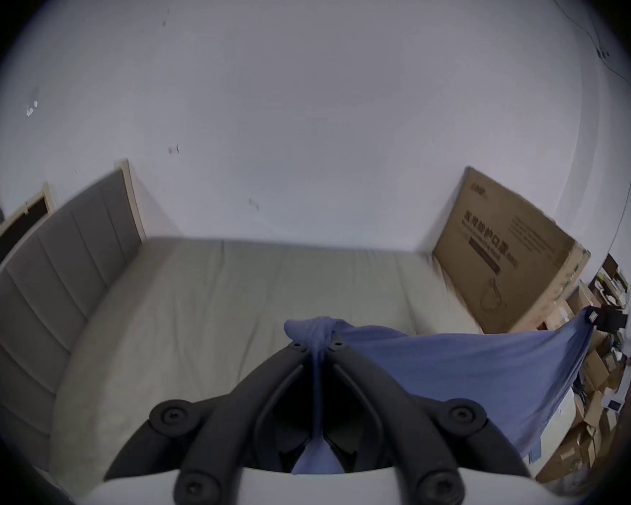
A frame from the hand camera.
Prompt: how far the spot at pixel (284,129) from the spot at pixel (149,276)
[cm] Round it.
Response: 73

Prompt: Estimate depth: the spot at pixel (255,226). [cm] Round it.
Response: 84

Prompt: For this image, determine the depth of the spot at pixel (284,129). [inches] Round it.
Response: 25

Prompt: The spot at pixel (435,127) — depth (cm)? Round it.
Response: 63

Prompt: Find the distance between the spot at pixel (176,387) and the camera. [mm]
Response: 352

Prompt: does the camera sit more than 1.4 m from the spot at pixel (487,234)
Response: no

